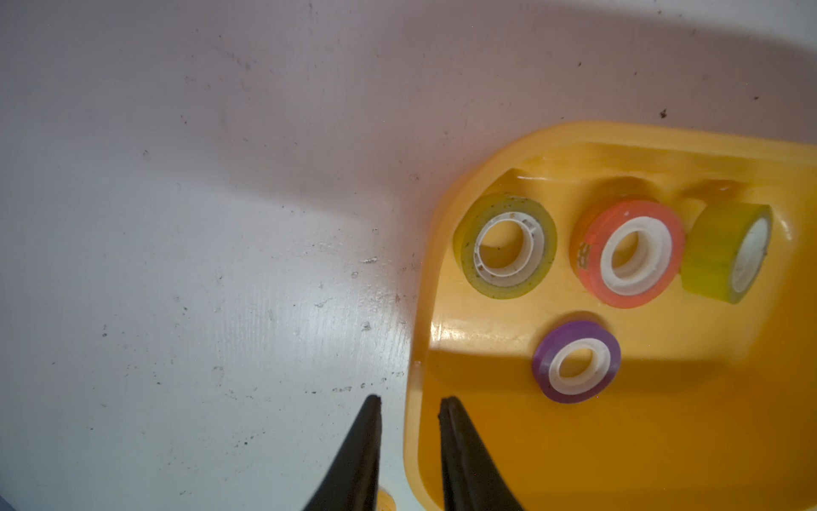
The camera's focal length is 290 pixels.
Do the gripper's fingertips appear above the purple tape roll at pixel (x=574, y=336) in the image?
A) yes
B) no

B)

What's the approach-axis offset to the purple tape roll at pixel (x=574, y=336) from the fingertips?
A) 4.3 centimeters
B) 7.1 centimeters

B)

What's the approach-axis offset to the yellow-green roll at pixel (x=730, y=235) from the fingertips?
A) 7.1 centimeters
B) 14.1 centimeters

A)

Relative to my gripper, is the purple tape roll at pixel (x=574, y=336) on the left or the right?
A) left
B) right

B)

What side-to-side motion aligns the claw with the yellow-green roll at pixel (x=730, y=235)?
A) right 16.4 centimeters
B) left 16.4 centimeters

A)

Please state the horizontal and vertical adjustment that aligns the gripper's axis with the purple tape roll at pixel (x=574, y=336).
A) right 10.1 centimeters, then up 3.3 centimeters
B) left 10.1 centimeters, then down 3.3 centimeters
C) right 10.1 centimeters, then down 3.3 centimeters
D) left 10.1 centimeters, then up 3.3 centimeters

C)

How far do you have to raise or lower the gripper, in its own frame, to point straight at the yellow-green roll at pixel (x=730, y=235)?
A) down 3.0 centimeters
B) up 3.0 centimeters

B)

